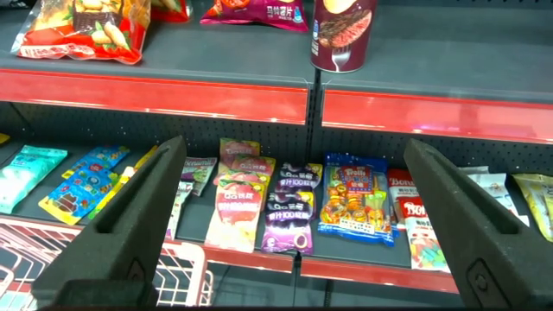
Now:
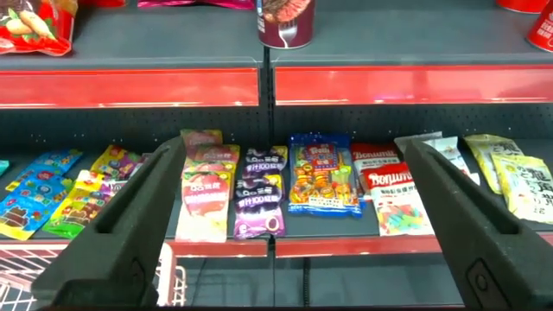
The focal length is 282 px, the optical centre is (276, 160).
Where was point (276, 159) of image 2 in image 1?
[310, 176]
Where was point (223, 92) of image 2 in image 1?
[273, 108]
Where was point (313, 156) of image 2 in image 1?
[348, 178]
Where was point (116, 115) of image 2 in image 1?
[164, 118]
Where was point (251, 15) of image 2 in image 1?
[305, 38]
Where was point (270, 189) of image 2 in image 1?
[301, 206]
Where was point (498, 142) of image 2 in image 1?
[551, 184]
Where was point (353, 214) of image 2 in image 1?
[385, 242]
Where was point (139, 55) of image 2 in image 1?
[199, 69]
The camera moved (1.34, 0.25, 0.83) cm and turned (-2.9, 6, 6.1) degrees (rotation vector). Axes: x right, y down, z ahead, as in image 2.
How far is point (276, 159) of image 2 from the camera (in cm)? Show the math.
Same point in image 1: (310, 176)
Lens distortion: small
Without the rotation = (310, 176) rotated by (2.9, -6, -6.1) degrees = (281, 160)
Disparity in x = 281 - 276 = 5 px, too small to triangulate
Estimated depth ≈ 72.3 cm
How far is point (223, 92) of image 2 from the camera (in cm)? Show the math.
Same point in image 1: (273, 108)
Lens distortion: small
Without the rotation = (273, 108) rotated by (2.9, -6, -6.1) degrees = (237, 95)
Disparity in x = 237 - 223 = 14 px
Pixels from centre = 237 - 276 = -39 px
Depth = (focal length * move right - pixels from centre * move ahead) / disparity = (282 * 1.34 - (-39) * 0.83) / 14 = (377.88 - (-32.37)) / 14 = 410.25 / 14 = 29.3 cm
